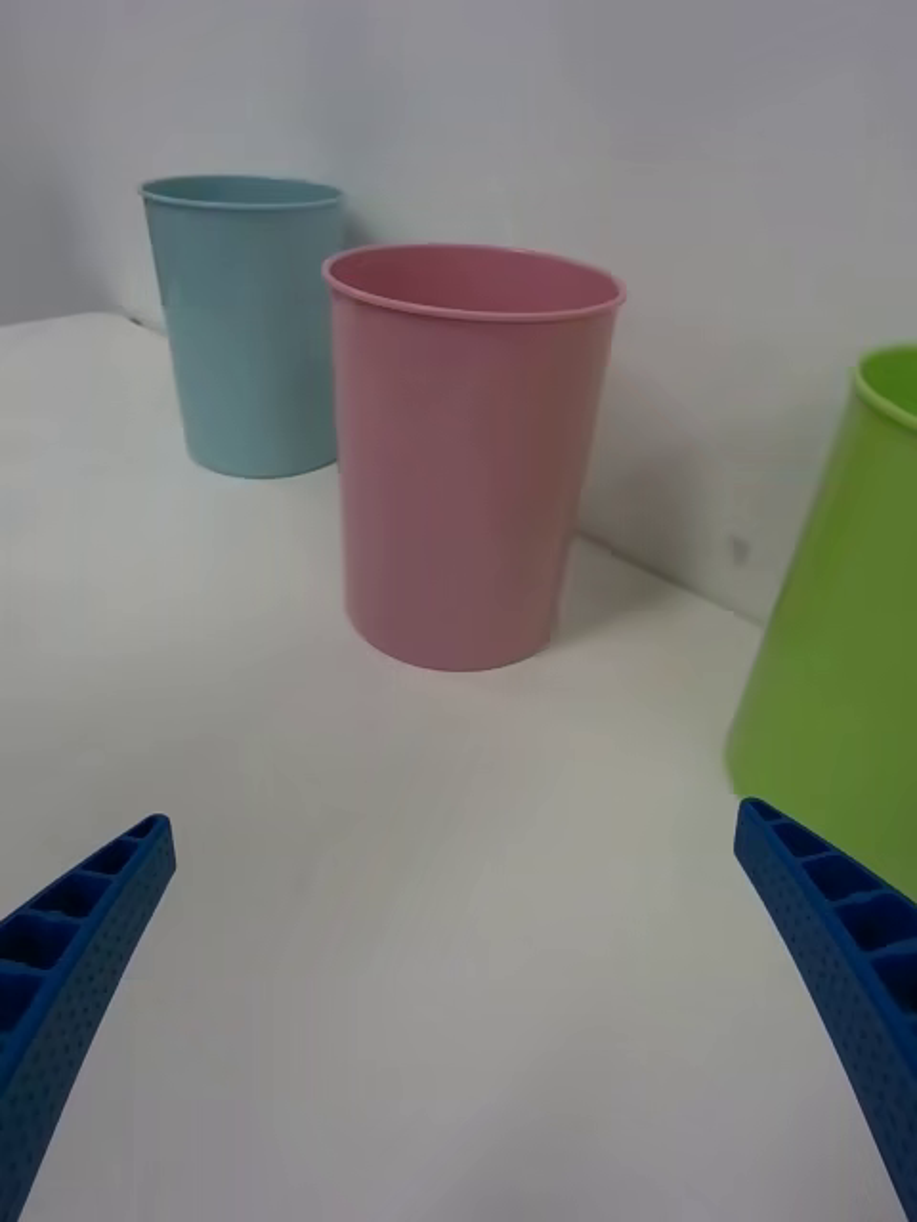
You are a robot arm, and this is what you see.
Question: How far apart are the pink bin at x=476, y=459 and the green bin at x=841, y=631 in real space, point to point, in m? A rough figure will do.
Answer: About 0.19 m

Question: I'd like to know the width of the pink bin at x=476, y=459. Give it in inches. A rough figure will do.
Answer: About 6 in

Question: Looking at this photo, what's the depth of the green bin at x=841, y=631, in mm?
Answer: About 312 mm

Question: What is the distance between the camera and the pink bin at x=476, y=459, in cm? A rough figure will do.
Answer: About 39 cm

